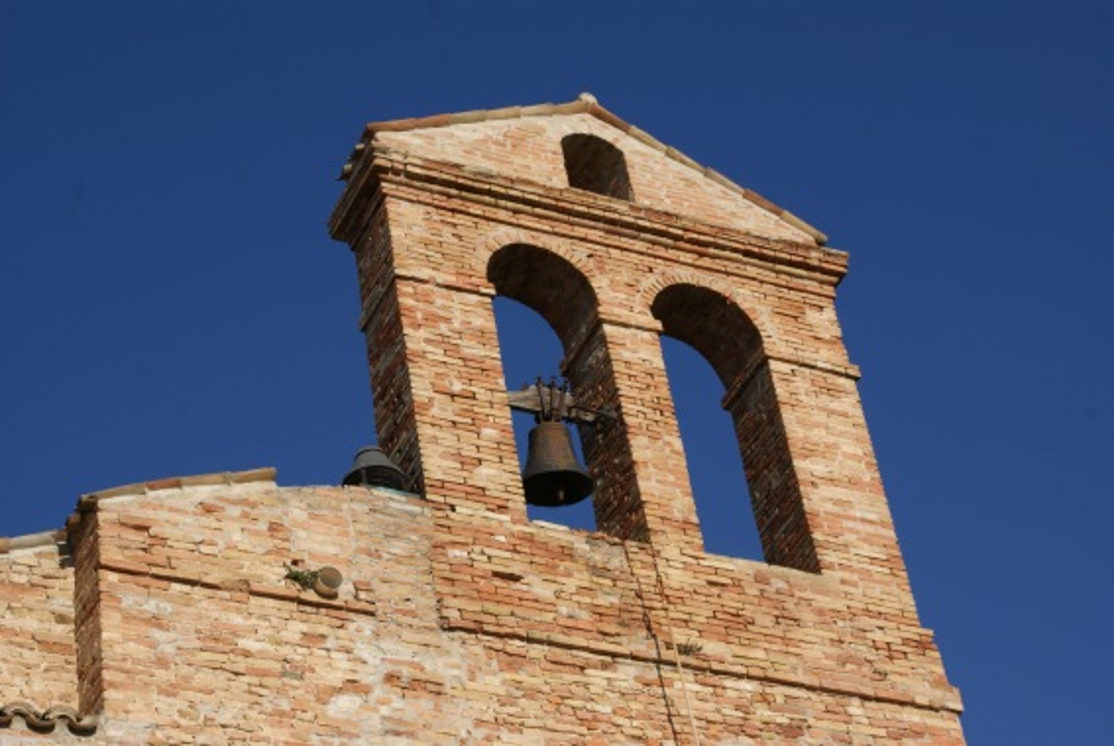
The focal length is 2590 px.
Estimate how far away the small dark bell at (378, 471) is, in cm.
1376.6
